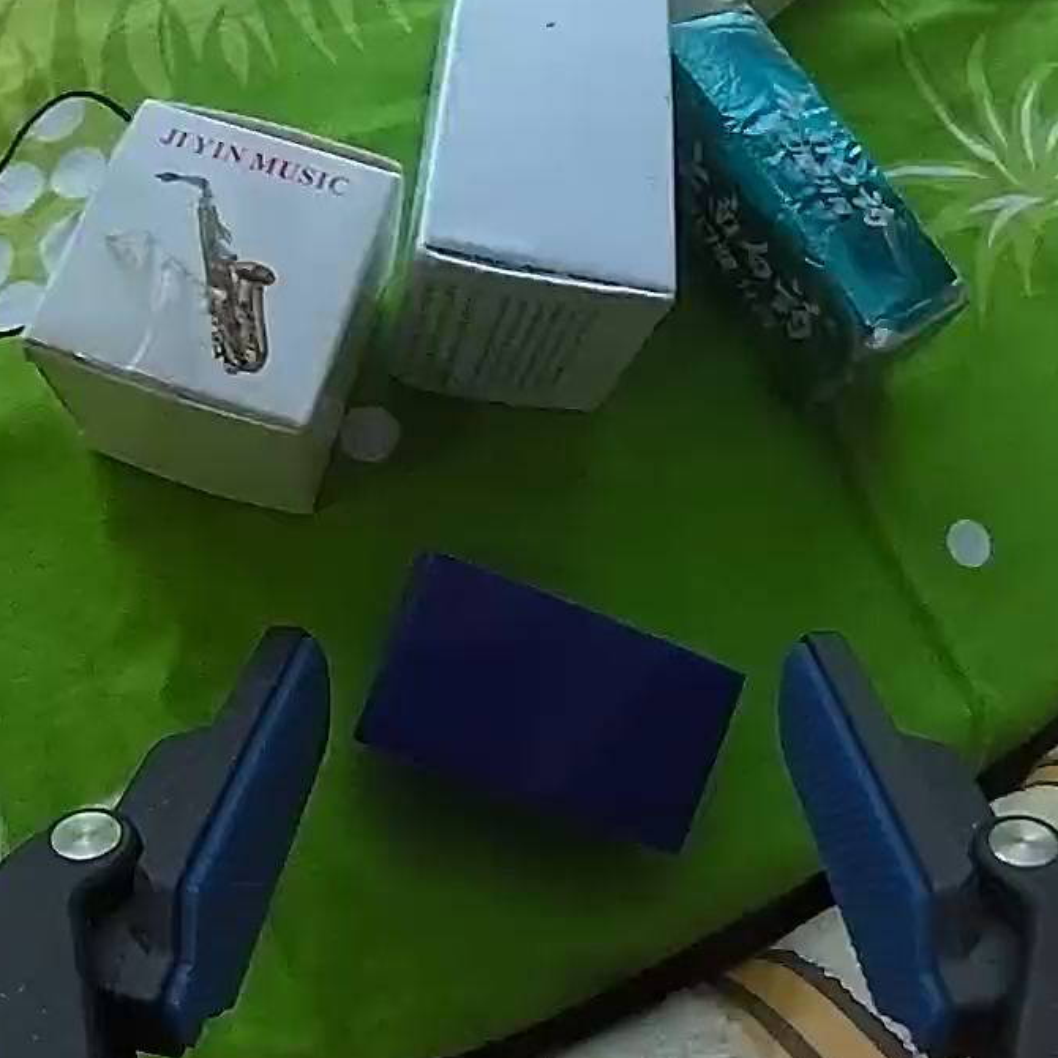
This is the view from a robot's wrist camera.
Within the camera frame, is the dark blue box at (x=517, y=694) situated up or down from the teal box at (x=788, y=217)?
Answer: Down
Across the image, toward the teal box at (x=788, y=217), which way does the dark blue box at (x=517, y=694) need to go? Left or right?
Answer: Right
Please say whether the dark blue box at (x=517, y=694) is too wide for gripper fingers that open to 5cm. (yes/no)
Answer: No
